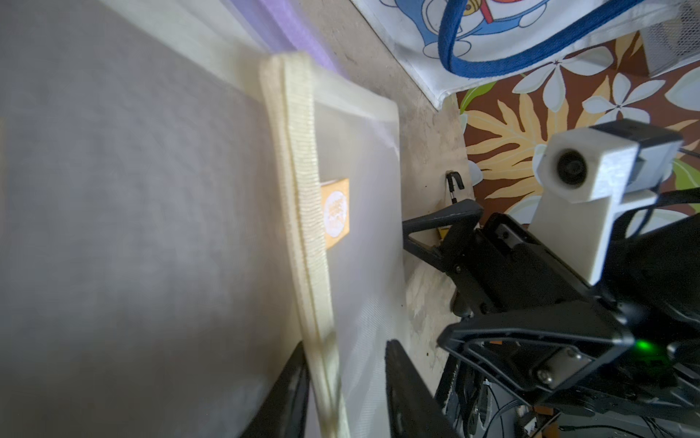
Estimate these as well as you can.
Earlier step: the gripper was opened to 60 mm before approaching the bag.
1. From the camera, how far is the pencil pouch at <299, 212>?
About 6.9 centimeters.
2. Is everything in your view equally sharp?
No, the pale material on the left looks soft and blurry, while the robot arm on the right is clearer.
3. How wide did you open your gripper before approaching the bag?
60 mm
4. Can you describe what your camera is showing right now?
A translucent, pale bag or pouch with a cream-coloured strip fills the left side, with dark gripper fingers at the bottom edge. On the right is a black robot arm carrying a white camera-like part, in front of a brown cloth with a flower and leaf pattern. A white item with a blue strap and a cartoon print lies at the top.
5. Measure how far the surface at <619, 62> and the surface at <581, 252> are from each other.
About 50.7 centimeters.
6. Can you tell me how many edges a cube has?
A cube has twelve edges.
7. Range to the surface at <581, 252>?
About 14.8 centimeters.
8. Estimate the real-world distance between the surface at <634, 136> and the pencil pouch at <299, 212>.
About 16.5 centimeters.
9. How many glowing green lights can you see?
One
